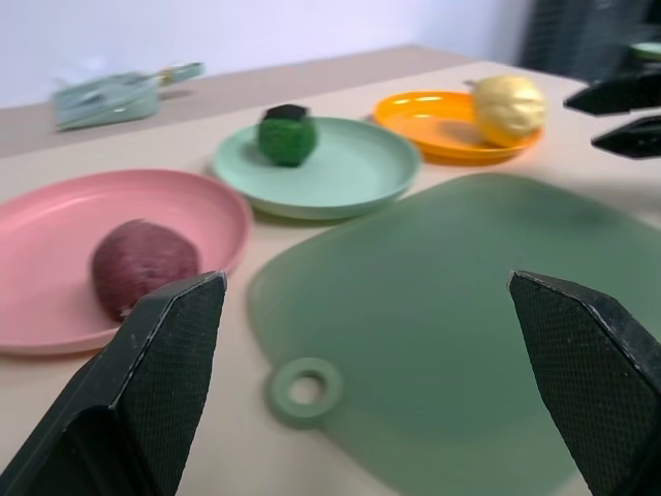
1. For this image, is the camera closer to the spot at pixel (x=300, y=168) or not, when compared with the spot at pixel (x=397, y=114)?
yes
2. Are the camera and the spot at pixel (x=125, y=126) separated by more than 800 millimetres?
no
3. Give the 3D distance separating the spot at pixel (x=39, y=438) and the spot at pixel (x=125, y=126). Answer in millimetres.
512 millimetres
4. How far does the spot at pixel (x=187, y=344) sit from the spot at pixel (x=553, y=306) (millimetres)?
73 millimetres
5. The spot at pixel (x=259, y=427) or the spot at pixel (x=187, y=344), which one's closer?
the spot at pixel (x=187, y=344)
6. Where along the depth axis is the spot at pixel (x=39, y=438), counting from the camera (millimetres)?
54 millimetres
